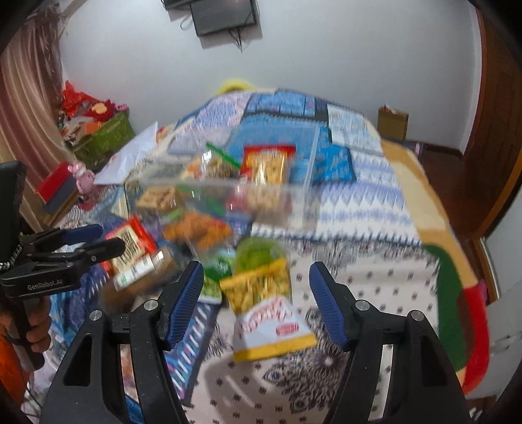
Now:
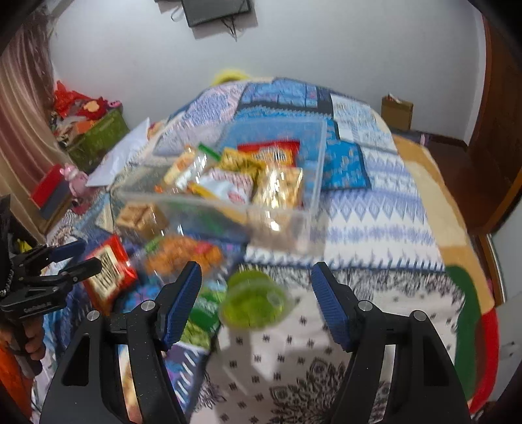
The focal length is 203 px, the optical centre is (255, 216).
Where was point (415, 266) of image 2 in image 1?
[392, 239]
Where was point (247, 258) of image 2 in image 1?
[252, 232]
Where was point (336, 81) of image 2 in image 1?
[334, 93]
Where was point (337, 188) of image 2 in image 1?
[328, 181]
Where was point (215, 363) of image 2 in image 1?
[225, 313]
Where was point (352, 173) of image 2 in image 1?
[340, 169]
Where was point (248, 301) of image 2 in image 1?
[255, 255]
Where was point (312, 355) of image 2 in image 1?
[307, 306]
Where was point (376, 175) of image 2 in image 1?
[362, 171]
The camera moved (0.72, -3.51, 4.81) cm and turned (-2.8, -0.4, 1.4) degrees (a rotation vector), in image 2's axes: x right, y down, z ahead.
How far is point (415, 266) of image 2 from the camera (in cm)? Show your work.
In image 1: (392, 239)
Lens distortion: too large to triangulate
Estimated depth ≈ 14.4 cm
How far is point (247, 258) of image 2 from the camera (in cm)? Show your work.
In image 1: (252, 232)
Lens distortion: small
With the camera's turn undone = (252, 232) rotated by (2.8, 0.4, -1.4) degrees = (254, 222)
Shift in y = 222 - 258 = -36 px
Pixels from centre = 222 - 216 = 6 px
Depth = (focal length × move down - pixels from centre × move ahead) / shift = (203 × (-3.51) - 6 × 4.81) / (-36) = (-712.53 - 28.86) / (-36) = -741.39 / (-36) = 20.6 cm
